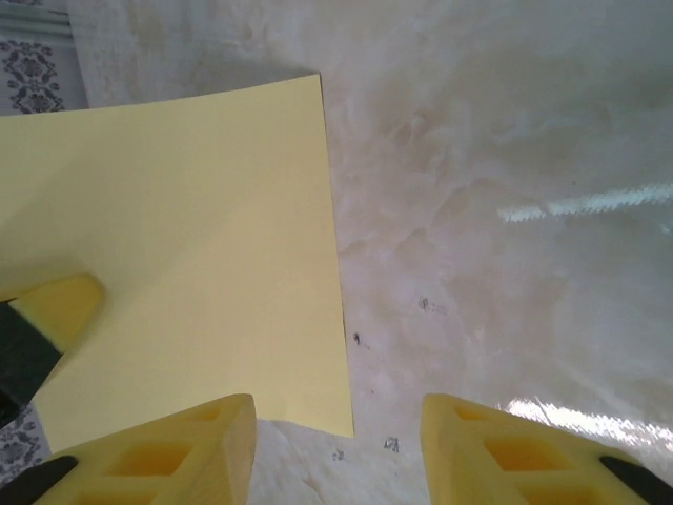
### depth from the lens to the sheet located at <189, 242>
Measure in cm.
22.6

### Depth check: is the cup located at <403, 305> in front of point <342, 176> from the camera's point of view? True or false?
No cup visible

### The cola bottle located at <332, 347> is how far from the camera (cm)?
Not in this picture

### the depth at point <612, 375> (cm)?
11.6

